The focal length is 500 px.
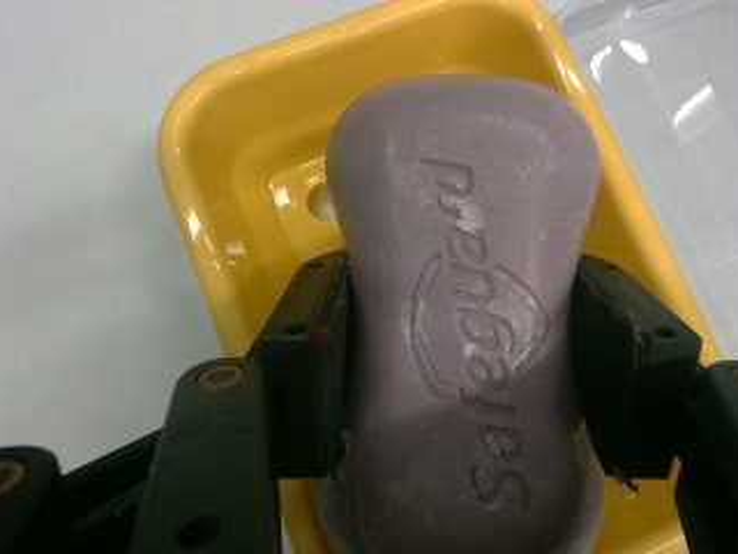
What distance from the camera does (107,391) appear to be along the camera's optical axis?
0.142m

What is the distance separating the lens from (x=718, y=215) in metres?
0.138

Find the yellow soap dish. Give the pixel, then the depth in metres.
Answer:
[208, 148], 0.120 metres

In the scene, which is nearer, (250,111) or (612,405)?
(612,405)

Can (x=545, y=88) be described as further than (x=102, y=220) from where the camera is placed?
No

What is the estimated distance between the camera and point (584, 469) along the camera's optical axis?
79 millimetres

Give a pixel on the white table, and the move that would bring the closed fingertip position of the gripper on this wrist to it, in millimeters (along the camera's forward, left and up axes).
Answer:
[35, 231], offset (37, 113, 20)

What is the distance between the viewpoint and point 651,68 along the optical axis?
14.6 cm

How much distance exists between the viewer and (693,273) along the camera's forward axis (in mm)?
137

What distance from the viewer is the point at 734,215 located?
138 millimetres

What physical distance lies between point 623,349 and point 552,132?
0.038 m

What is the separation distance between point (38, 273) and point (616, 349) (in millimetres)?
150

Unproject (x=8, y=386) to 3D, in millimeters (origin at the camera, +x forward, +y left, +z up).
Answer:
(144, 97, -30)

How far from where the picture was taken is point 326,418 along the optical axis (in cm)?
7.7

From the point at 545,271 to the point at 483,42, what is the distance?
0.216ft

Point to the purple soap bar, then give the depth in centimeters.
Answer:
(464, 312), 8.1 centimeters

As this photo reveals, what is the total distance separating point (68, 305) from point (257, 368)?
99 millimetres

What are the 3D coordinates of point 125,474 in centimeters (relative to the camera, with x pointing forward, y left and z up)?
(6.9, 3.2, -2.6)

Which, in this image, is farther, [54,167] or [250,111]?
[54,167]

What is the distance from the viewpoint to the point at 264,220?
140 millimetres
